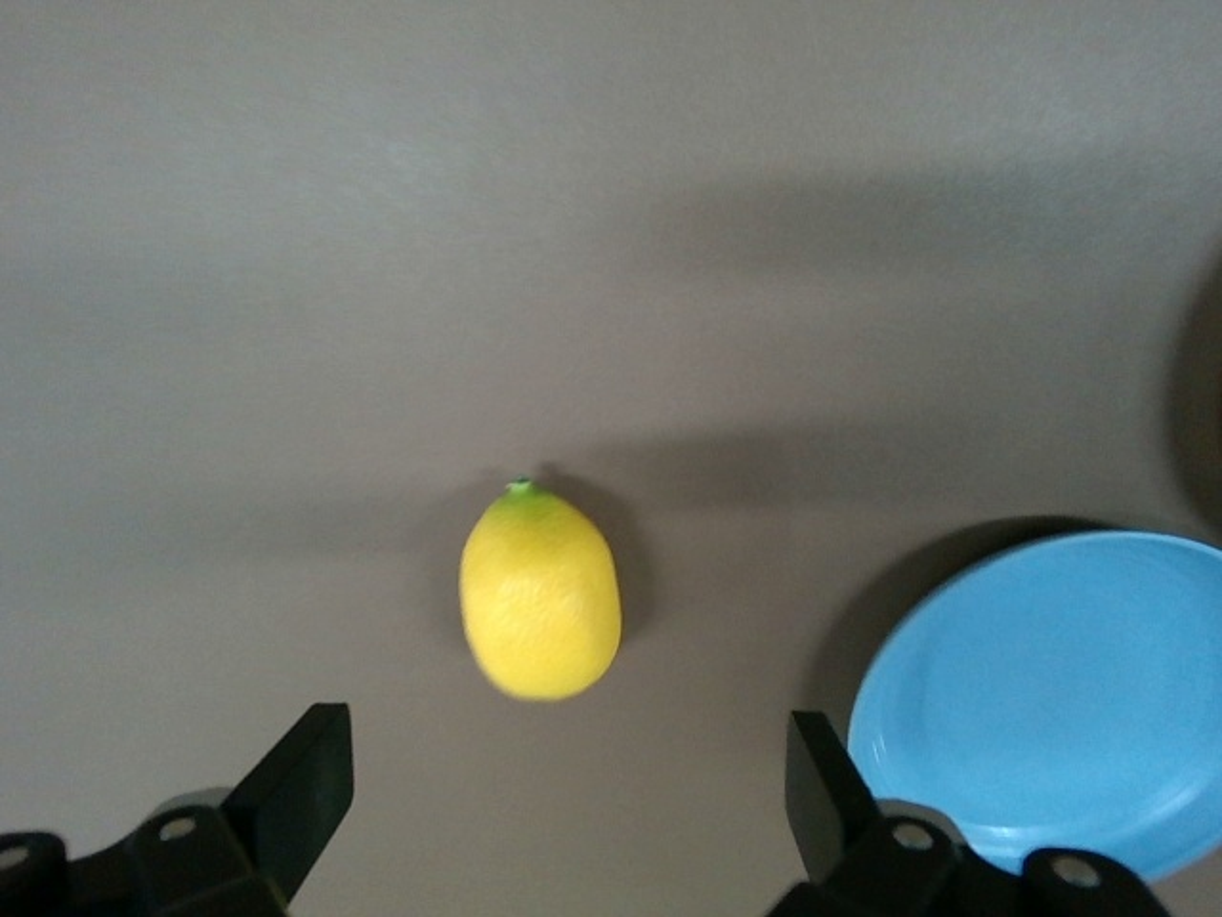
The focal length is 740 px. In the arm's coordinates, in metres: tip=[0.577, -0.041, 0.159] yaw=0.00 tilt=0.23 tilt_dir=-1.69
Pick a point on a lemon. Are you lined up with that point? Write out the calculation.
Lemon: at (541, 595)
Where the gripper would land: (598, 520)
Gap right in the image ≈ -0.020 m
Gap up in the image ≈ -0.017 m
Image right, in the arm's axes = (cos(yaw), sin(yaw)) = (cos(0.00), sin(0.00)) = (1.000, 0.000)
Image up, in the arm's axes = (-sin(yaw), cos(yaw)) = (0.000, 1.000)
Move = gap right × image right + gap up × image up = -0.020 × (1.000, 0.000) + (-0.017) × (0.000, 1.000) = (-0.020, -0.017) m
Goal = tip + move = (0.577, -0.041) + (-0.020, -0.017) = (0.557, -0.058) m
Length of the move = √((-0.020)² + (-0.017)²) = 0.026 m
Lined up (within 0.02 m)? 0.026 ≥ 0.02, so no
